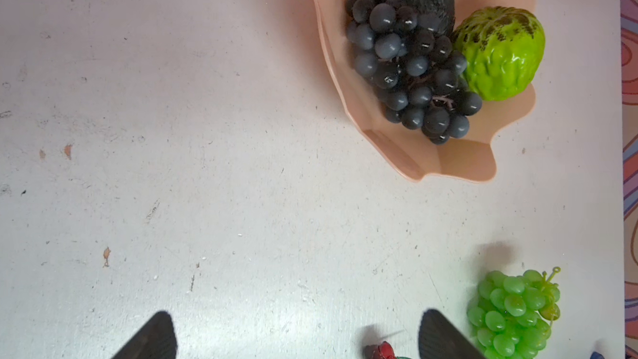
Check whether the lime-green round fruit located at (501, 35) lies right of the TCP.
Yes

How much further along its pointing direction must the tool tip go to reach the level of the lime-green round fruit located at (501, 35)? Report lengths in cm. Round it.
20 centimeters or so.

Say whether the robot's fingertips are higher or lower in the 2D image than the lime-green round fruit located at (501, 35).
In the 2D image, the robot's fingertips appear lower than the lime-green round fruit located at (501, 35).

